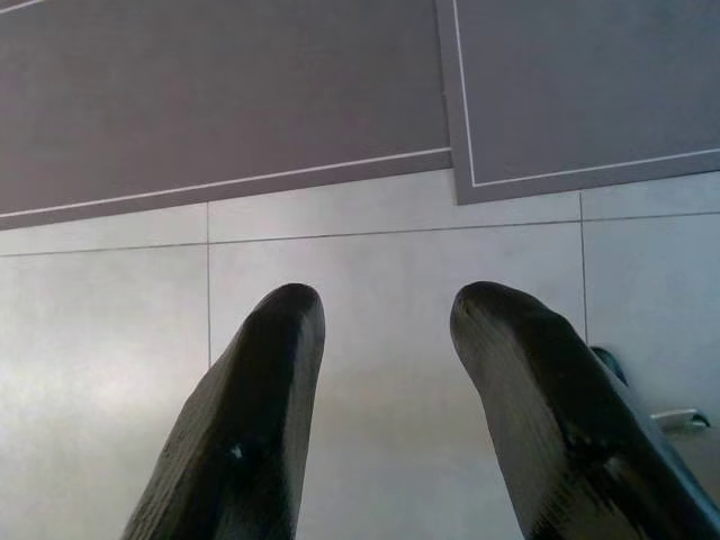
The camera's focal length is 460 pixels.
measured depth of the spot at pixel (698, 159) = 550 mm
the spot at pixel (269, 96) distance from the spot at pixel (602, 320) = 595 mm
closest to lens, the tiled floor at (371, 280) or the spot at pixel (595, 174) = The spot at pixel (595, 174)
lens-to-spot at pixel (181, 352) distance = 796 mm
